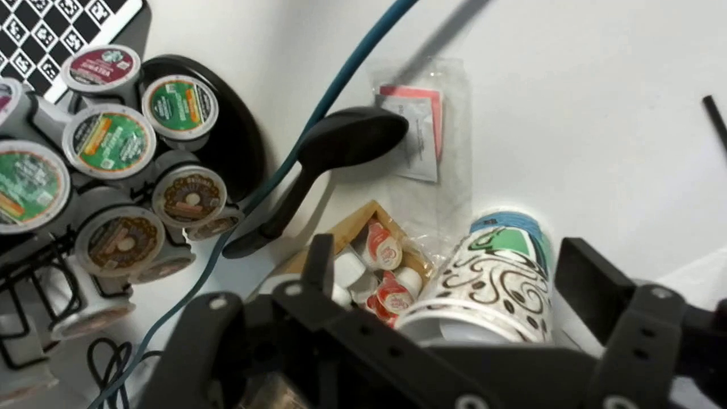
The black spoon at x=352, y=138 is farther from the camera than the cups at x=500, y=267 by 50 millimetres.
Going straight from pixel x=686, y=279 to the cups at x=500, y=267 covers 130 millimetres.
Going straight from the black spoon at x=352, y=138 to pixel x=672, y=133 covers 183 millimetres.
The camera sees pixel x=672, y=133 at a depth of 223 millimetres.
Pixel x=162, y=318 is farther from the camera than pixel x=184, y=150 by 286 millimetres.
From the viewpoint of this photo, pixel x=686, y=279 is 262 millimetres away.
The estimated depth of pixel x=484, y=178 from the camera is 290 millimetres.
